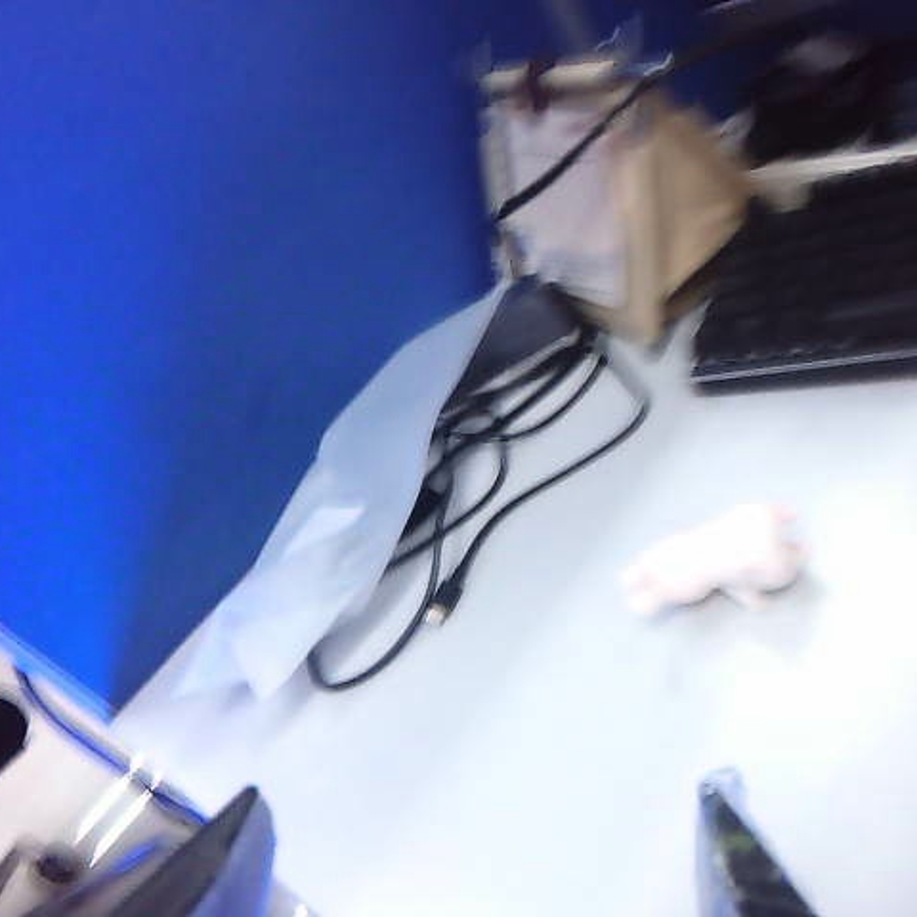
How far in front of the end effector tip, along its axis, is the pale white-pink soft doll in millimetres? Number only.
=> 213
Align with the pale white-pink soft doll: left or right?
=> right
